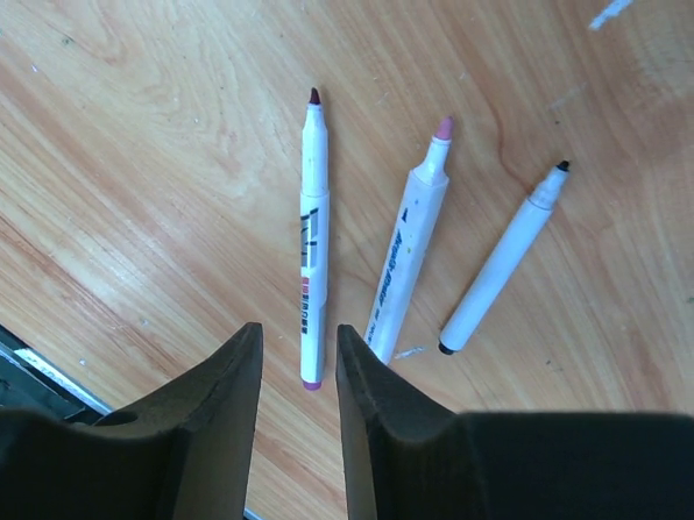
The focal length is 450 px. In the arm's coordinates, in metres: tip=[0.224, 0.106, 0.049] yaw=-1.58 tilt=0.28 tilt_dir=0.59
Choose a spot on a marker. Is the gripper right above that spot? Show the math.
Marker: at (537, 208)
Going straight down, the gripper lands at: (313, 283)
Gap right in the image ≈ 0.071 m
Gap up in the image ≈ 0.039 m
Image right, in the arm's axes = (cos(yaw), sin(yaw)) = (cos(-1.58), sin(-1.58)) = (-0.009, -1.000)
Image up, in the arm's axes = (-sin(yaw), cos(yaw)) = (1.000, -0.009)
Move = gap right × image right + gap up × image up = 0.071 × (-0.009, -1.000) + 0.039 × (1.000, -0.009) = (0.038, -0.071) m
New position = tip + move = (0.224, 0.106) + (0.038, -0.071) = (0.262, 0.035) m
Length of the move = √(0.038² + (-0.071)²) = 0.081 m
Lined up (within 0.02 m)? 0.081 ≥ 0.02, so no
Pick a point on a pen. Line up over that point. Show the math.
Pen: at (314, 186)
Going straight down, the gripper lands at: (313, 283)
Gap right in the image ≈ 0.001 m
Gap up in the image ≈ 0.040 m
Image right, in the arm's axes = (cos(yaw), sin(yaw)) = (cos(-1.58), sin(-1.58)) = (-0.009, -1.000)
Image up, in the arm's axes = (-sin(yaw), cos(yaw)) = (1.000, -0.009)
Move = gap right × image right + gap up × image up = 0.001 × (-0.009, -1.000) + 0.040 × (1.000, -0.009) = (0.040, -0.001) m
New position = tip + move = (0.224, 0.106) + (0.040, -0.001) = (0.264, 0.105) m
Length of the move = √(0.040² + (-0.001)²) = 0.040 m
Lined up already (within 0.02 m)? 0.040 ≥ 0.02, so no
